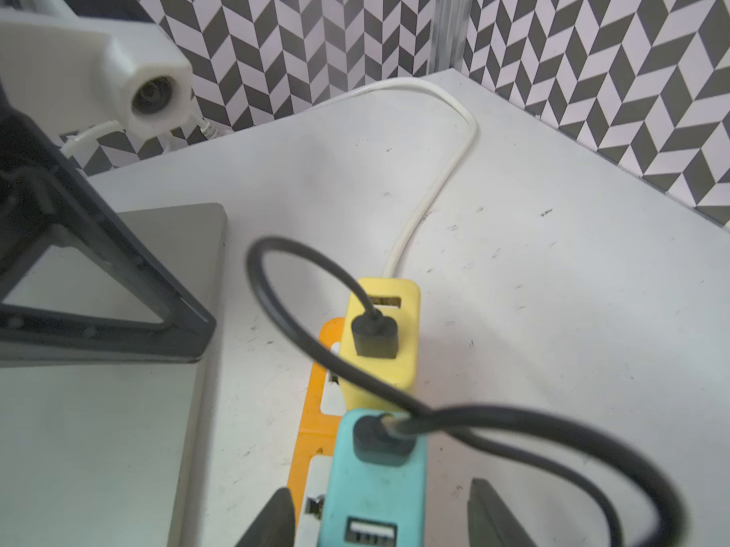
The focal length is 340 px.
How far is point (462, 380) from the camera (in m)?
0.189
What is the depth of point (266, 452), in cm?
16.1
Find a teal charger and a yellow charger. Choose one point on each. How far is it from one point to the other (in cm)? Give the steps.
Teal charger: pixel (374, 505), depth ≈ 8.0 cm
Yellow charger: pixel (394, 294), depth ≈ 11.7 cm
Offset across the image ≈ 4.9 cm
Depth offset = 11.7 - 8.0 = 3.7 cm
Distance = √(offset across the image² + depth offset²) = √(4.9² + 3.7²) = 6.1 cm
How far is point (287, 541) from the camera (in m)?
0.082
